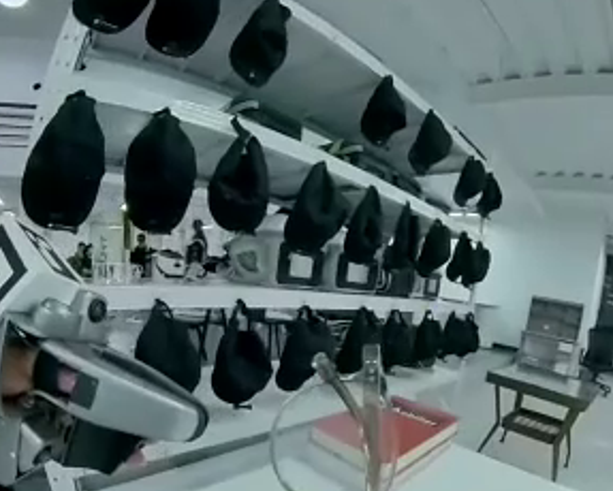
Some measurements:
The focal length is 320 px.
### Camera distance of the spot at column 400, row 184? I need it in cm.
~151.6cm

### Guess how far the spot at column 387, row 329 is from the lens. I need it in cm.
~114.2cm

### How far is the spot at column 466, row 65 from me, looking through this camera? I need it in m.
~2.336m

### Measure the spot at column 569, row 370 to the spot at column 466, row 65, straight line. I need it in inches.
~160.7in

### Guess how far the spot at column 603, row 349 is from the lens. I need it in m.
~3.242m

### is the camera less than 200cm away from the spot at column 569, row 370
No

